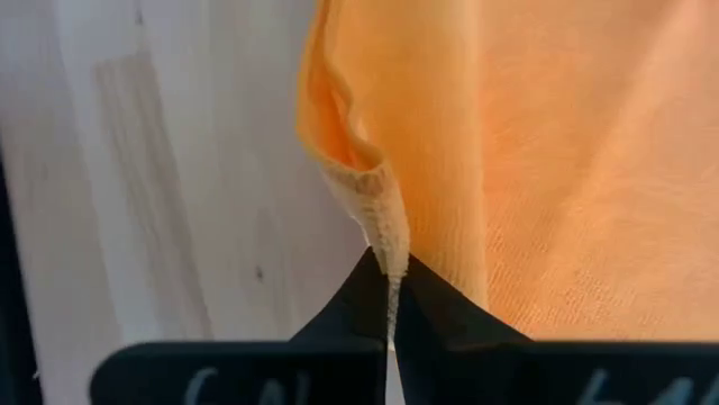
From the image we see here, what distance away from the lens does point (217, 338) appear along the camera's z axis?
0.17 meters

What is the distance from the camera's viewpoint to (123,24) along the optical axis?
19.2cm

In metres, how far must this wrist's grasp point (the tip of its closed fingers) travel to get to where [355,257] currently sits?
0.06

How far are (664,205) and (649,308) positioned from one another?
0.144 ft

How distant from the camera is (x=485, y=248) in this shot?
15.8cm

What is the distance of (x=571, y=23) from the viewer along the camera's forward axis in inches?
6.37

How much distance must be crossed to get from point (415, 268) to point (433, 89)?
0.10 metres

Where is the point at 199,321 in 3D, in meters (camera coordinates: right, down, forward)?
(-0.076, 0.057, 0.175)

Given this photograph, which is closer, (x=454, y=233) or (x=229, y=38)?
(x=454, y=233)

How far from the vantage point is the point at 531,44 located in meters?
0.16

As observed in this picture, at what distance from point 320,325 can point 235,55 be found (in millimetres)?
164

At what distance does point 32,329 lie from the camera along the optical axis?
0.606ft

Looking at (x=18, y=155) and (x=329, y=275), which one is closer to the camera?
(x=329, y=275)

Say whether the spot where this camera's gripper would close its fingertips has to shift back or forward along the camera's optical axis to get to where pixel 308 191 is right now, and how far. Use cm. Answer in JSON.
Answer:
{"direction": "forward", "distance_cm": 6.5}

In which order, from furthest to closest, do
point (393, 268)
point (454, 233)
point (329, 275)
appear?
point (329, 275) → point (454, 233) → point (393, 268)

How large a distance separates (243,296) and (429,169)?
0.10m

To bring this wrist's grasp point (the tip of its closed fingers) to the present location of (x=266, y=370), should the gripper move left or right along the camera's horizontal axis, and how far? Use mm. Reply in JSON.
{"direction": "left", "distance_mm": 19}

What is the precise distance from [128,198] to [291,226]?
8.6 cm

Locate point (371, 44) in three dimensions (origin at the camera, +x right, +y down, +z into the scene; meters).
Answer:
(0.006, -0.070, 0.163)

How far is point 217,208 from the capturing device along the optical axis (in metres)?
0.18

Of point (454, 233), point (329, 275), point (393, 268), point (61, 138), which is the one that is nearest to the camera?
point (393, 268)

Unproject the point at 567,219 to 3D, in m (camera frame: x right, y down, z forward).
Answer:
(0.090, 0.008, 0.156)

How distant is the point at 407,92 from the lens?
158mm

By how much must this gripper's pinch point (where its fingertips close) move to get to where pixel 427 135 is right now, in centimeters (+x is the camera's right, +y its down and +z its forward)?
(1.9, -4.6, 4.5)

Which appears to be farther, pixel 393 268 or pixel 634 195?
pixel 634 195

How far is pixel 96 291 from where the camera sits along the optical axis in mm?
182

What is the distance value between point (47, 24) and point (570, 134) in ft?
0.90
